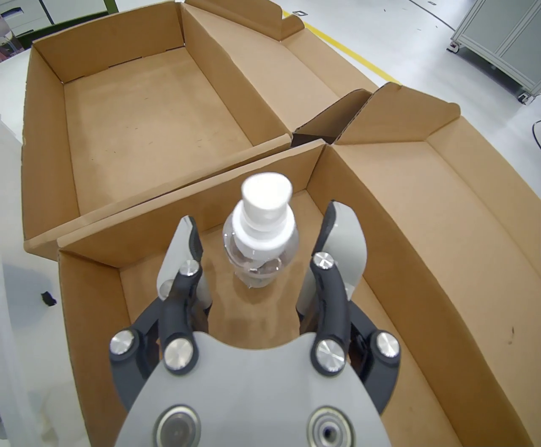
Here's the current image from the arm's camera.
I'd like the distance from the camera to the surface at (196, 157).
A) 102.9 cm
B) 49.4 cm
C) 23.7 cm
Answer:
C) 23.7 cm
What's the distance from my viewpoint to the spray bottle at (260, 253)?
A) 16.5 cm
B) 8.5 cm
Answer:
B) 8.5 cm
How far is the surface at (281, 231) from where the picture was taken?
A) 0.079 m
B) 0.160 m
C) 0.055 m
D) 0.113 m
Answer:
A) 0.079 m
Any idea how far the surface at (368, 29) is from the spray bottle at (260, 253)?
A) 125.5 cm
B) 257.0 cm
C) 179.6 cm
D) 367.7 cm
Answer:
B) 257.0 cm
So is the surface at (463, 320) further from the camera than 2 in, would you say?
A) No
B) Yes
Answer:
B) Yes
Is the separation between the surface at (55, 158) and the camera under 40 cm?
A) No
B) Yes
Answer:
B) Yes
